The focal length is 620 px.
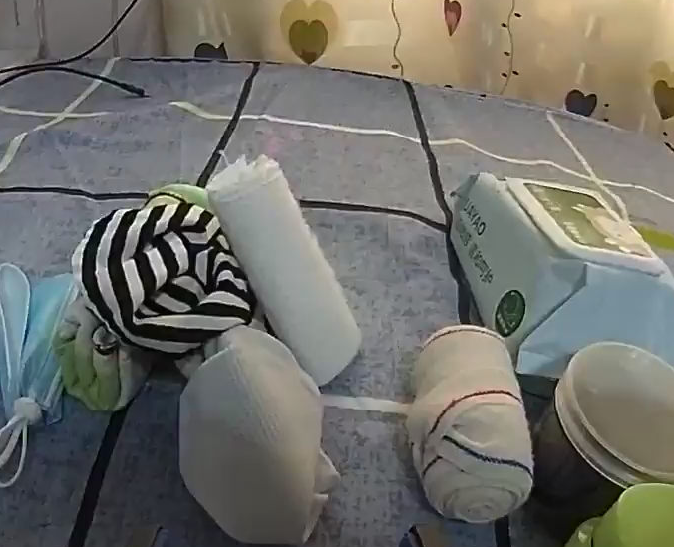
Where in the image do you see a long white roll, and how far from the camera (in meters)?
(284, 259), 0.253 meters

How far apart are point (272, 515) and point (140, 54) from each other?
614mm

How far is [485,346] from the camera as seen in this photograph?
0.816 ft

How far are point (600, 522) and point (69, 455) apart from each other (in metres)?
0.203

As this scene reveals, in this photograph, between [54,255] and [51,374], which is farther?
[54,255]

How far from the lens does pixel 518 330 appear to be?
0.283m

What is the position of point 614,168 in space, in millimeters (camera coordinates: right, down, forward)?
(277, -114, 567)

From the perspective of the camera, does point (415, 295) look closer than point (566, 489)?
No

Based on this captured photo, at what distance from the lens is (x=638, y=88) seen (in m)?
0.730

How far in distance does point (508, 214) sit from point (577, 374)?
0.121 meters

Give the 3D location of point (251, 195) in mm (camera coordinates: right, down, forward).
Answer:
(-33, -31, 242)

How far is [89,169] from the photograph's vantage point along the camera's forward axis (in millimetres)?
414

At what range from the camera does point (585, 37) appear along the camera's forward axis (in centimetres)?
67.2

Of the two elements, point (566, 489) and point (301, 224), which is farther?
point (301, 224)

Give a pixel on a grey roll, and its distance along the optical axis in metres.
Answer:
(254, 442), 0.197 metres

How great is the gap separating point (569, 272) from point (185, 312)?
0.170 meters

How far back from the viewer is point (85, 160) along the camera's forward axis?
42.4 cm

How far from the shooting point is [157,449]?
23.1cm

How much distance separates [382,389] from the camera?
27.7cm
